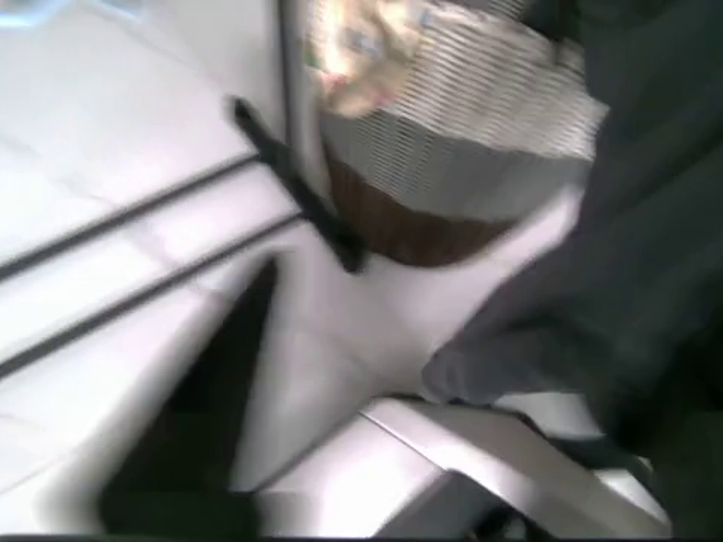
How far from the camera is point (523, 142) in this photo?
52.9 cm

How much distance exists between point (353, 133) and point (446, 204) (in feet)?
0.50

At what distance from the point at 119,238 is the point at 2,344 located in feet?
0.71

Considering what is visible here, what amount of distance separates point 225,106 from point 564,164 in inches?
25.66

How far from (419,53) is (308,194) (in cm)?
43.1

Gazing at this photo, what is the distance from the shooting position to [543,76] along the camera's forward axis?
1.477ft

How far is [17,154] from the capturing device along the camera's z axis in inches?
33.71

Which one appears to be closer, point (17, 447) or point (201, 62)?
point (17, 447)

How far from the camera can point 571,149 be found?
1.782ft

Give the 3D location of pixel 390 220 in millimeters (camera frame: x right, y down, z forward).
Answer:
(45, -74, 723)

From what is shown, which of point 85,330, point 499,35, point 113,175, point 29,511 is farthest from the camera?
point 113,175

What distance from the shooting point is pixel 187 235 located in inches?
32.24

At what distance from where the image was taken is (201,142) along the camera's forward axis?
2.969 ft

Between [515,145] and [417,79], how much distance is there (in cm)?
13.8

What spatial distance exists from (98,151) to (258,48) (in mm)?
379

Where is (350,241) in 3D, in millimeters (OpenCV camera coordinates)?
(-16, -48, 817)

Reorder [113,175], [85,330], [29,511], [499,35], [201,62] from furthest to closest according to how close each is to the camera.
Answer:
[201,62] > [113,175] > [85,330] > [29,511] > [499,35]

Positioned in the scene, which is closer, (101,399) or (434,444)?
(434,444)

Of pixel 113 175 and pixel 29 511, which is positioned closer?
pixel 29 511

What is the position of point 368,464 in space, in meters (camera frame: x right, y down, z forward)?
(0.007, 0.178, 0.448)

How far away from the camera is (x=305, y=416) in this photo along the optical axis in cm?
71.9

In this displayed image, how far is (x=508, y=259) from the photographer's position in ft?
2.83

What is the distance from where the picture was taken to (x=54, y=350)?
71.8 cm
